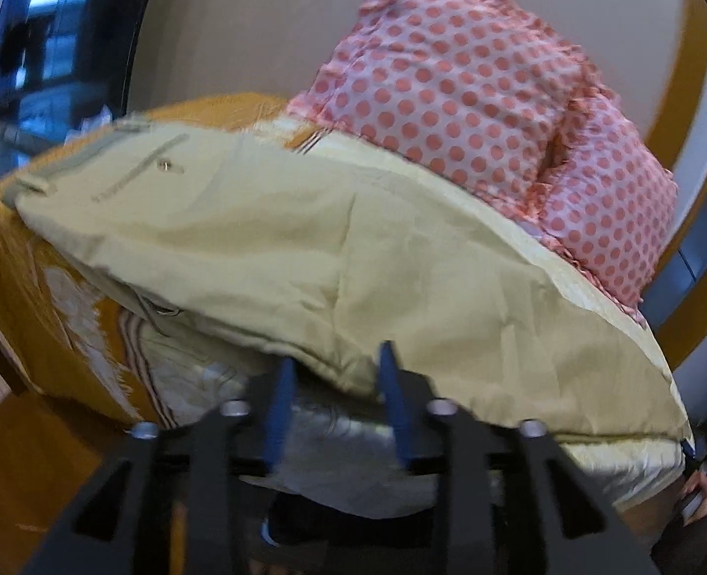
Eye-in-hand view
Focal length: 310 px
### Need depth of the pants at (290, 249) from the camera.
About 169 mm.

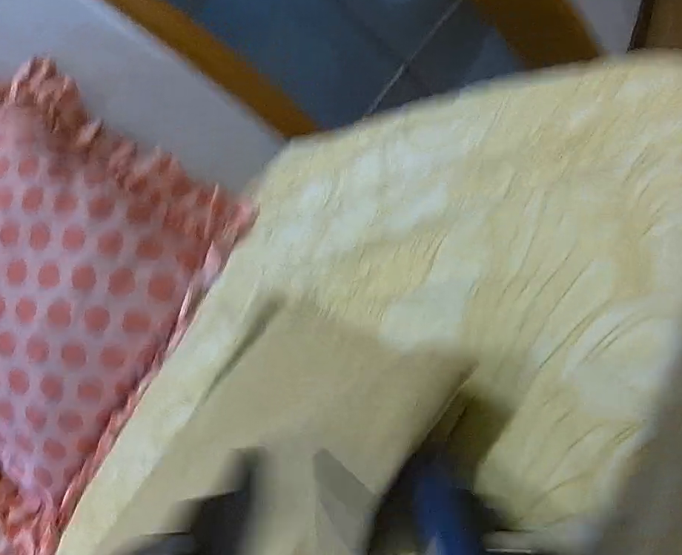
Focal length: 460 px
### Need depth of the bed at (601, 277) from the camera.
About 122 mm.

